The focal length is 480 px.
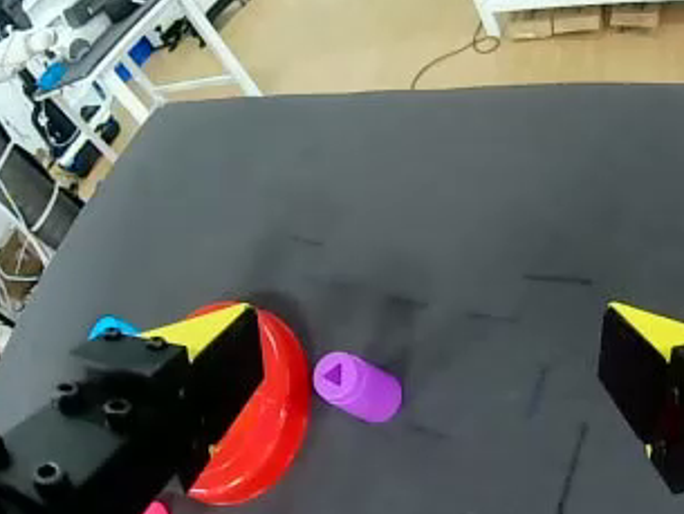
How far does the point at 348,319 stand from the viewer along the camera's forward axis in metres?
0.360

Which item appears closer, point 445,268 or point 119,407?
point 119,407

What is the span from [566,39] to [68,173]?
3321 mm

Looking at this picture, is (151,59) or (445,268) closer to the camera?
(445,268)

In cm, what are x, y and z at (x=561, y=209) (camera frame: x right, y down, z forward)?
(15.2, -2.9, 30.5)

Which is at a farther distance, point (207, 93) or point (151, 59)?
point (151, 59)

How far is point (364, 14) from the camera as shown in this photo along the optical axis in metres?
2.212

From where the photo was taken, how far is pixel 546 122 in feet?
1.139

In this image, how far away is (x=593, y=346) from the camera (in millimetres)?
249

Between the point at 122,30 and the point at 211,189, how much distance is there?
1.549 meters

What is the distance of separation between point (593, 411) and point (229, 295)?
326 mm

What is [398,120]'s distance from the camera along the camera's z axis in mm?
445

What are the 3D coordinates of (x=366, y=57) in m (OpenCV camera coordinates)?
(0.091, -0.874, 1.964)

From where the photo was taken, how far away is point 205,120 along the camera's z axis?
681mm

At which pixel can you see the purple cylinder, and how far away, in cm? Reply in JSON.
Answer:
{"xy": [355, 384], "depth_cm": 26.7}

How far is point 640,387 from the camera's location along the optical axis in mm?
83

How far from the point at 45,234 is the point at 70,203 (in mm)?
218

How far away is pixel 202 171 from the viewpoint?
1.957 feet
